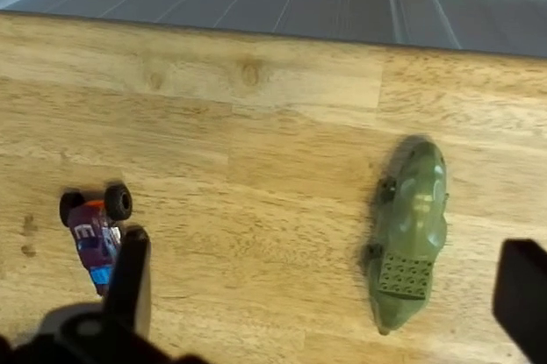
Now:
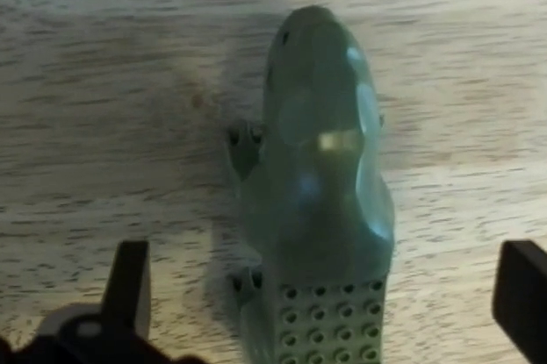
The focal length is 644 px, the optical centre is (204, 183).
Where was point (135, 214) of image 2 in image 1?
[331, 207]
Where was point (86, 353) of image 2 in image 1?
on the gripper
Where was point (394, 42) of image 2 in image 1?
[471, 157]
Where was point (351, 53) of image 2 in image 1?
[435, 170]
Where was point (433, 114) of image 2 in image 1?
[485, 193]
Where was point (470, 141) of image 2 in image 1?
[504, 210]
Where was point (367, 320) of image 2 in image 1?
[422, 277]
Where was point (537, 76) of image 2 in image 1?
[544, 187]
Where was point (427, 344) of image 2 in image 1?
[468, 305]
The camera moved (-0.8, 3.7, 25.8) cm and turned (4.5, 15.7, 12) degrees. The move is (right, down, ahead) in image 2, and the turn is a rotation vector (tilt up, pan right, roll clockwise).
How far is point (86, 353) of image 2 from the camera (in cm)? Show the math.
Match in image 1: it moves with the camera, so can't triangulate
Depth by eye ~ 10.8 cm
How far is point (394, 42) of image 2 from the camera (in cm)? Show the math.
Match in image 1: (471, 157)
Lens distortion: small
Without the rotation = (471, 157) rotated by (-4.5, -15.7, -12) degrees = (277, 174)
Shift in y = 174 - 42 = 132 px
Pixels from centre = 174 - 183 = -9 px
Depth = (focal length * move down - pixels from centre * move ahead) / shift = (644 * 3.7 - (-9) * 25.8) / 132 = (2382.8 - (-232.2)) / 132 = 2615 / 132 = 19.8 cm
